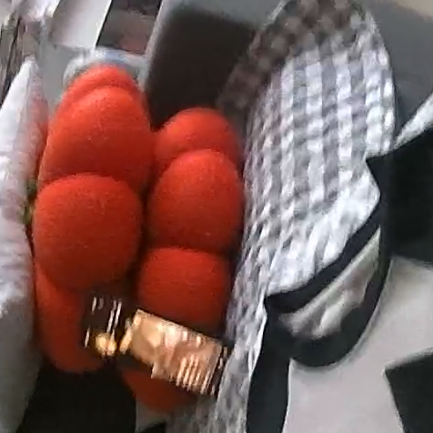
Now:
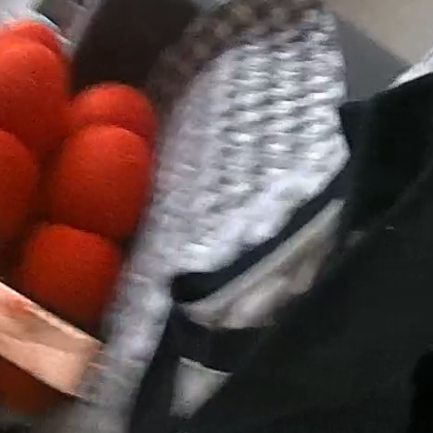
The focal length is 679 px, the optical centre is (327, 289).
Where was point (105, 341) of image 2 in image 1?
[230, 343]
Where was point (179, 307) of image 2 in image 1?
[275, 318]
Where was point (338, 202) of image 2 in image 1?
[379, 231]
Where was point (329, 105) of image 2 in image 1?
[383, 105]
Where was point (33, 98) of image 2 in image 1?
[119, 142]
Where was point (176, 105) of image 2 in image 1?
[253, 118]
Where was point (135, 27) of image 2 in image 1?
[199, 54]
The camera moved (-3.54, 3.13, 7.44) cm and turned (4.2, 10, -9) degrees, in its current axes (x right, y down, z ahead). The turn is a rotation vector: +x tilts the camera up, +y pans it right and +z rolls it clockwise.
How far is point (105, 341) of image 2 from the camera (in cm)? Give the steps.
In image 1: (230, 343)
Lens distortion: too large to triangulate
Estimated depth ≈ 59.1 cm
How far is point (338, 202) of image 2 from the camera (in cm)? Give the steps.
In image 1: (379, 231)
Lens distortion: small
With the camera's turn undone = (379, 231) rotated by (-4.2, -10, 9) degrees = (265, 280)
Parallax in y = 280 − 202 = 78 px
Pixels from centre = 280 − 289 = -9 px
Depth = (focal length × move down − pixels from centre × move ahead) / parallax = (679 × 3.13 − (-9) × 7.44) / 78 = (2125.27 − (-66.96)) / 78 = 2192.23 / 78 = 28.1 cm
